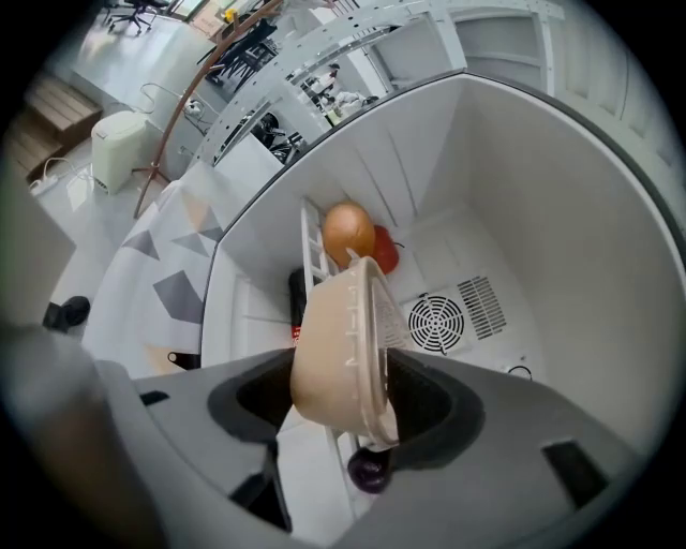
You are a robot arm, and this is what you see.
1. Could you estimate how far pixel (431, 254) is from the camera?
~24.6cm.
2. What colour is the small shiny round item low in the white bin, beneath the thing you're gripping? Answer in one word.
Purple
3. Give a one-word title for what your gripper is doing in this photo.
Holding
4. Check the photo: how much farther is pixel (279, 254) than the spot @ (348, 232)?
~11.6cm.
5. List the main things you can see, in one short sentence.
A gripper holding a beige container, a white bin with a round orange item, a red item and a dark purple item in it, a round vent, and a room with a chair in the background.
